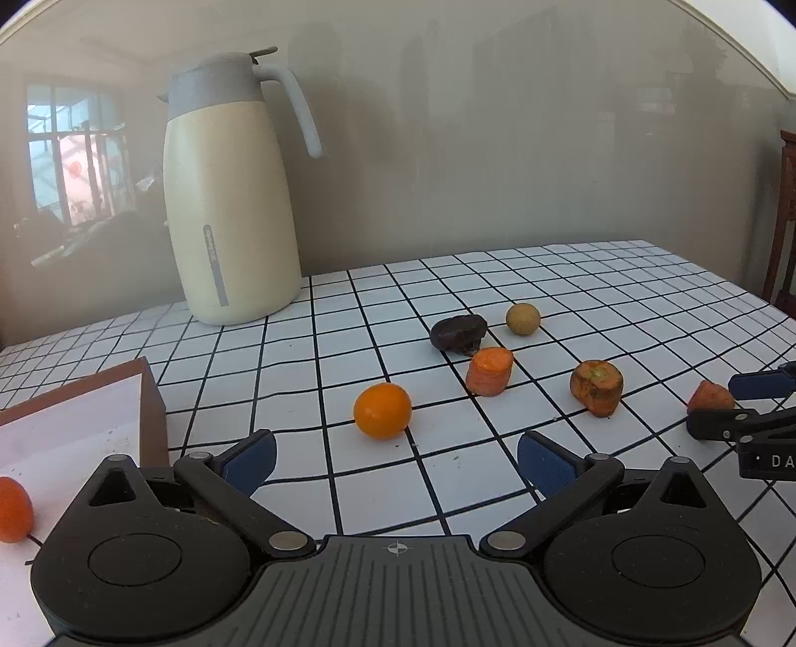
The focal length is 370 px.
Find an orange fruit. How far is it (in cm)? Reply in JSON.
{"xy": [382, 407], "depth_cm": 19.6}
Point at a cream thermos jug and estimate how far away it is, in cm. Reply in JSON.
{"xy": [225, 185], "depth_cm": 28.5}
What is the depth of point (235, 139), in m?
0.27
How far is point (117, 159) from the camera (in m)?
0.34
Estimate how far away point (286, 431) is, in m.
0.22
